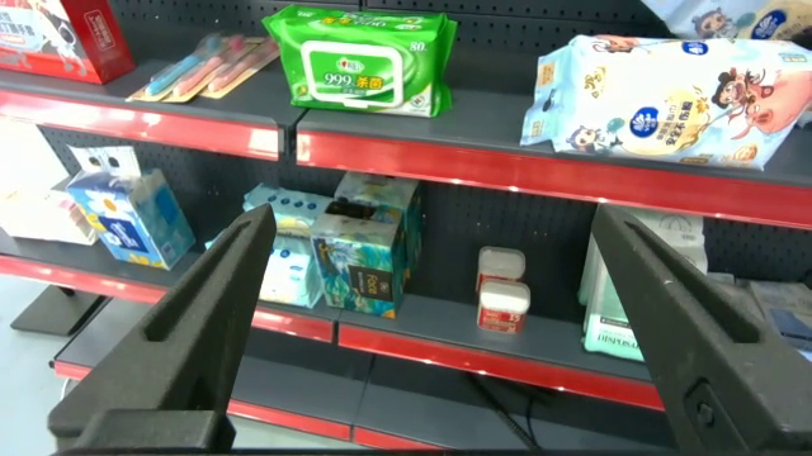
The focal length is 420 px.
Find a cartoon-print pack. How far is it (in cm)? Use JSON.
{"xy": [673, 100], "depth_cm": 37.8}
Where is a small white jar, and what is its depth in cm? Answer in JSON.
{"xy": [503, 293], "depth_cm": 69.2}
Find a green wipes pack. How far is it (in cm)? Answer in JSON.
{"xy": [364, 58], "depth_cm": 44.4}
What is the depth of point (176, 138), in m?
0.509
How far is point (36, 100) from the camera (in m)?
0.539
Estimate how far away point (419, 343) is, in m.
0.702
